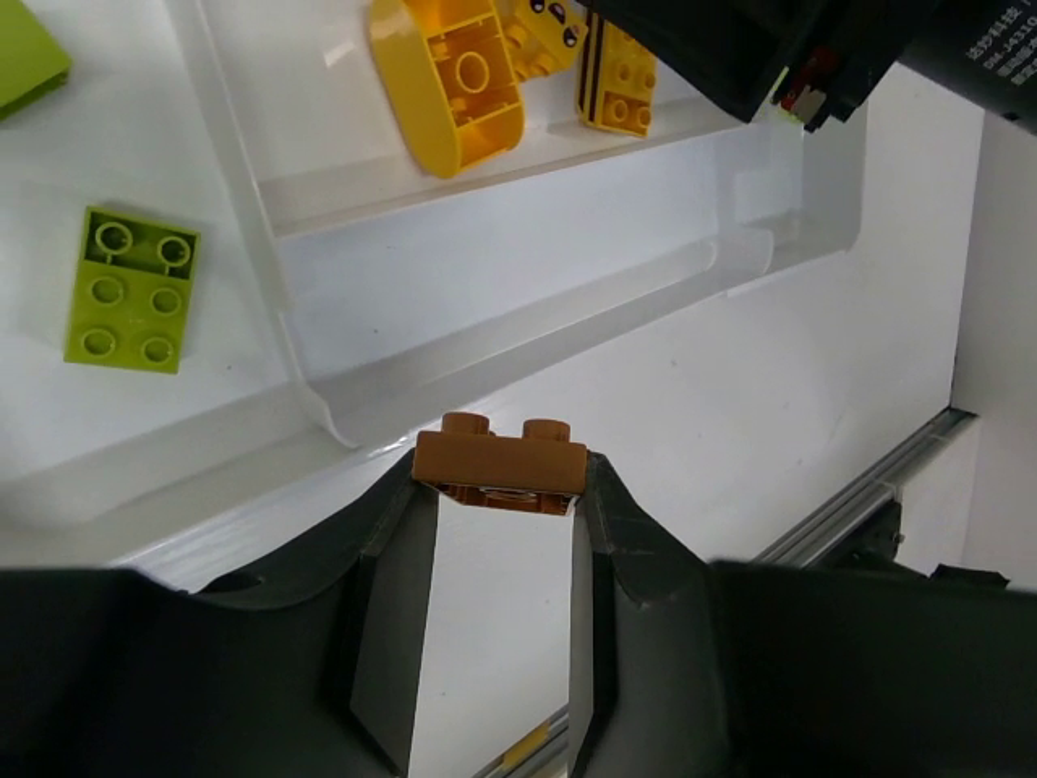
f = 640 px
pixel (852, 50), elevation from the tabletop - 15.2 centimeters
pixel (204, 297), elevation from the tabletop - 0.0 centimeters
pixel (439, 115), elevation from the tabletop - 4.2 centimeters
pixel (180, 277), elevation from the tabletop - 1.9 centimeters
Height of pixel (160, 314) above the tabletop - 2.7 centimeters
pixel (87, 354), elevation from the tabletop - 2.3 centimeters
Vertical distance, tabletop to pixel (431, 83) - 4.4 centimeters
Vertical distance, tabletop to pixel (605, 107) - 2.3 centimeters
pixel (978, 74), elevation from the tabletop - 17.1 centimeters
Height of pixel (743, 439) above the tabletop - 0.0 centimeters
